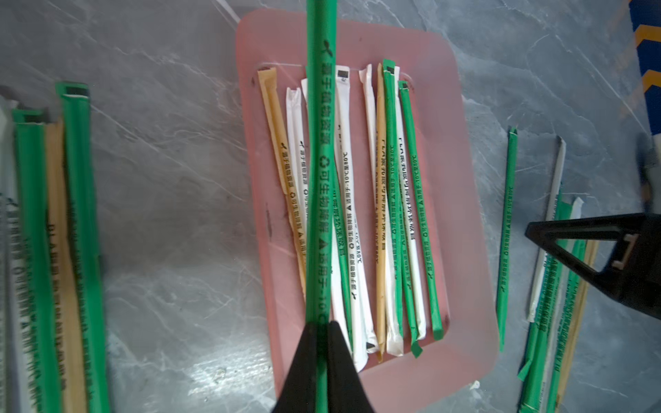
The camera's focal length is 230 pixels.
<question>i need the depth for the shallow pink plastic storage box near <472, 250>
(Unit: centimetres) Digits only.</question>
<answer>20.7</answer>
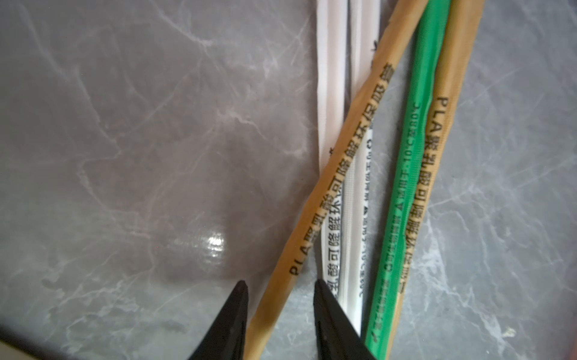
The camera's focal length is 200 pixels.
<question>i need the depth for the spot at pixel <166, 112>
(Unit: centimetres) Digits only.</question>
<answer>9.0</answer>
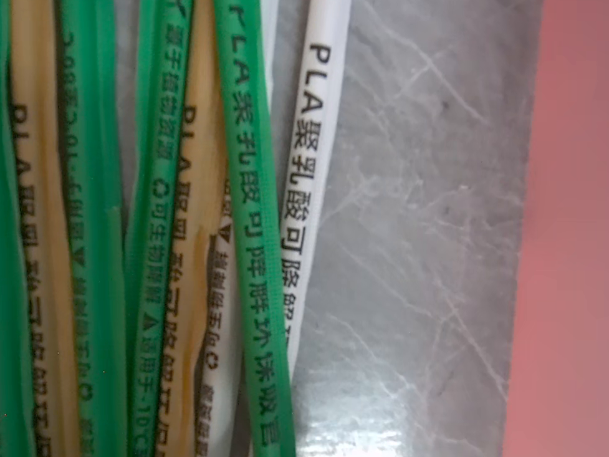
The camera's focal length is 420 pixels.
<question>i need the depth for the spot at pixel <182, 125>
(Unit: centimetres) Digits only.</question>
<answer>9.7</answer>
